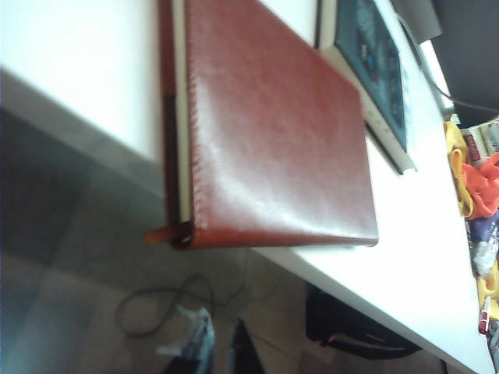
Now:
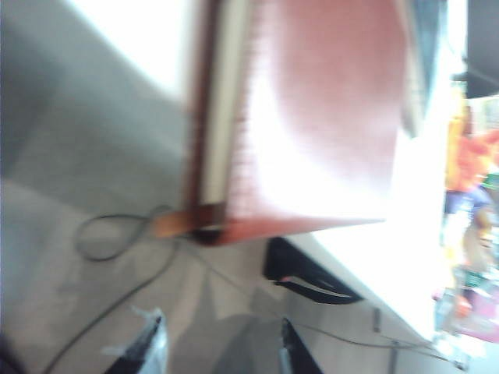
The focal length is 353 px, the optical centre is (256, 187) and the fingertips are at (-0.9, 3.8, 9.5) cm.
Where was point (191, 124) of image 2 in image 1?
[164, 173]
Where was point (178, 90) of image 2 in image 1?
[153, 154]
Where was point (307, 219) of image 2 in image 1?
[273, 230]
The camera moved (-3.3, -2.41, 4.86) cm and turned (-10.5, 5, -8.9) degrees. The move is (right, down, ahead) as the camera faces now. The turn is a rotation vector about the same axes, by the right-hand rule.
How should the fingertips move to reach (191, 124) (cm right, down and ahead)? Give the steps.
In image 1: (164, 173)
Lens distortion: small
Without the rotation = (164, 173) rotated by (10.5, -5, 8.9) degrees = (136, 88)
Parallax in x = 136 - 191 = -55 px
Pixels from centre = 136 - 256 = -120 px
Depth = (focal length * move right - pixels from centre * move ahead) / parallax = (353 * (-3.3) - (-120) * 4.86) / (-55) = (-1164.9 - (-583.2)) / (-55) = -581.7 / (-55) = 10.6 cm
Right of the camera = (x - centre x) * depth / focal length = (191 - 256) * 10.6 / 353 = -2.0 cm
Down from the camera = (y - centre y) * depth / focal length = (124 - 187) * 10.6 / 353 = -1.9 cm
From the fingertips = (right, down, depth) - fingertips = (-2.0, -1.9, 10.6) - (-0.9, 3.8, 9.5) = (-1.1, -5.7, 1.1) cm
Would the fingertips close on that exact spot? no
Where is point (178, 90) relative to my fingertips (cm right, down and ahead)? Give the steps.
In image 1: (153, 154)
Lens distortion: small
Without the rotation = (153, 154) rotated by (10.5, -5, 8.9) degrees = (126, 66)
Parallax in x = 126 - 178 = -52 px
Pixels from centre = 126 - 256 = -130 px
Depth = (focal length * move right - pixels from centre * move ahead) / parallax = (353 * (-3.3) - (-130) * 4.86) / (-52) = (-1164.9 - (-631.8)) / (-52) = -533.1 / (-52) = 10.3 cm
Right of the camera = (x - centre x) * depth / focal length = (178 - 256) * 10.3 / 353 = -2.3 cm
Down from the camera = (y - centre y) * depth / focal length = (90 - 187) * 10.3 / 353 = -2.8 cm
From the fingertips = (right, down, depth) - fingertips = (-2.3, -2.8, 10.3) - (-0.9, 3.8, 9.5) = (-1.4, -6.6, 0.8) cm
Would the fingertips close on that exact spot? no
